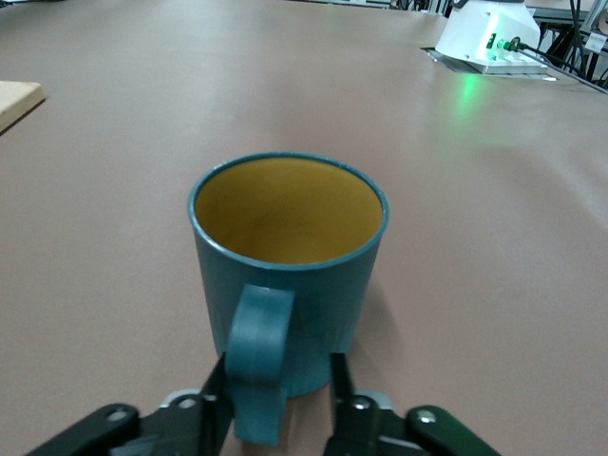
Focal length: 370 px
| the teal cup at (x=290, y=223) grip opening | 0.067 metres |
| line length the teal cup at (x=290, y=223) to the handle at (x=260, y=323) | 0.094 metres |
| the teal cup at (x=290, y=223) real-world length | 0.115 metres |
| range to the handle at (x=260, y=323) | 0.112 metres |
